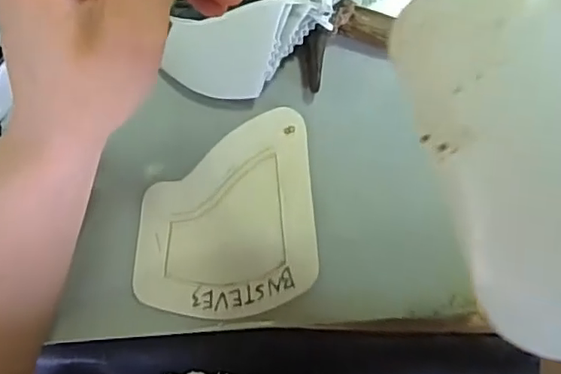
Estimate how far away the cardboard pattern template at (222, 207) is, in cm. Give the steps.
Opposite edges: (248, 120), (247, 318)
True size ≈ 13.2 cm
Size in the image = √((248 - 247)² + (318 - 120)²) = 198 px
Focal length ≈ 580 px
Distance from the camera = focal length × true size / size in the image = 580 × 13.2 / 198 = 38.7 cm
